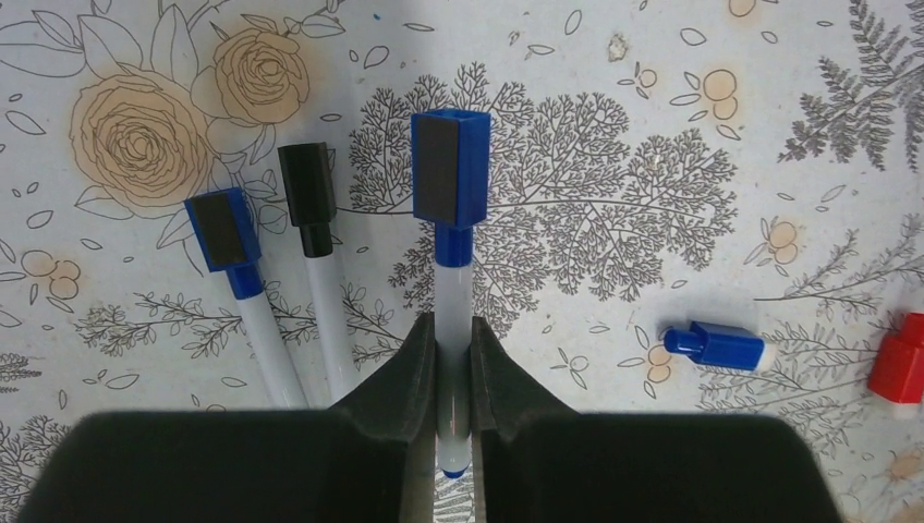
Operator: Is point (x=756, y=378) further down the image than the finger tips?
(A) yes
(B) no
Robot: (A) yes
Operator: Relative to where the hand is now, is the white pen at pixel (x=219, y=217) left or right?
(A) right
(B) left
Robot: (B) left
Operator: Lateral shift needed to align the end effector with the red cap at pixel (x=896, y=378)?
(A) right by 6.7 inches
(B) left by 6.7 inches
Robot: (A) right by 6.7 inches
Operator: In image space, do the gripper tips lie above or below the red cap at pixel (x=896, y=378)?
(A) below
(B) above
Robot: (B) above
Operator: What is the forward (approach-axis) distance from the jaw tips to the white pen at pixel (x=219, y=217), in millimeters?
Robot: 15 millimeters
